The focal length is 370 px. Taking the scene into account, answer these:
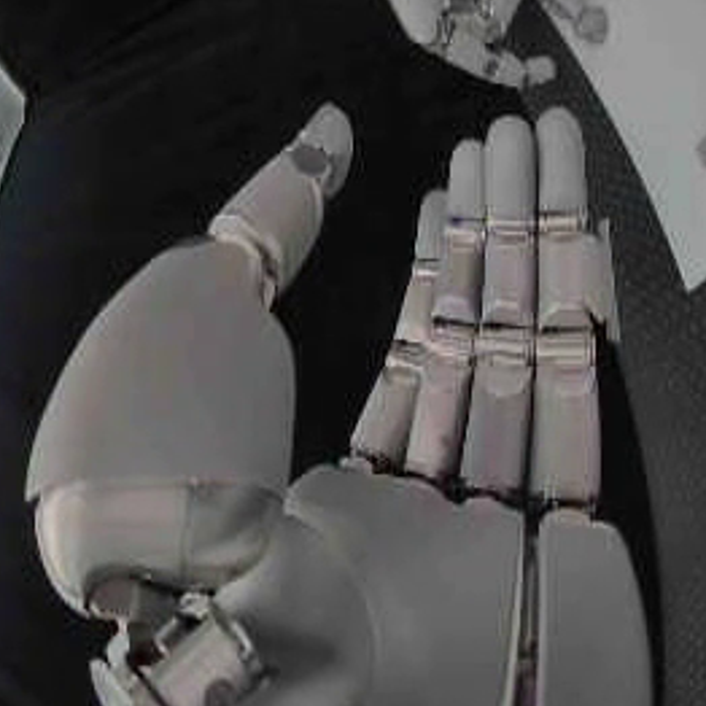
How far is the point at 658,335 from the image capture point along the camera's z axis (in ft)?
0.771

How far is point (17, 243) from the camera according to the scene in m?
0.968

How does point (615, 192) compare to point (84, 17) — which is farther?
point (84, 17)

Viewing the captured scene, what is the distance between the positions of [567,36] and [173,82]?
1244mm

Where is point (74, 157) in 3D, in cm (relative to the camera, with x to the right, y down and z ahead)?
(-103.9, -53.3, 102.8)

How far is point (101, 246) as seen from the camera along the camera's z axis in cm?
87.7

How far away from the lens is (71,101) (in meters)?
1.157

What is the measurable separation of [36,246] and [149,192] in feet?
1.683

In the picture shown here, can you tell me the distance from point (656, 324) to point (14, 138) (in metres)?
2.166

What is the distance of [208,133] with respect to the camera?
0.911 meters

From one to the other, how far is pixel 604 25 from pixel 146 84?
141.7cm

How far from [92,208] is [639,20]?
1.278 m

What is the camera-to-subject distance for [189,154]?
90.4cm

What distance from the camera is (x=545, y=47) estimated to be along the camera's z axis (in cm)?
28.1

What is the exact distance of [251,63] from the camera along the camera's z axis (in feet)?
3.153

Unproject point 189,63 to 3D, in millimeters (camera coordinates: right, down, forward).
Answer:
(-577, -797, 1033)

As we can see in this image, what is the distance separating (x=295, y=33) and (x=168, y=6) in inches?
29.14

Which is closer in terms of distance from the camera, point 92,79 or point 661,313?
point 661,313

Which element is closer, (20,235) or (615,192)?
(615,192)

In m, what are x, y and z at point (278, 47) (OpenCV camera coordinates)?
(-0.229, -0.757, 0.959)

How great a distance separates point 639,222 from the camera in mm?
227
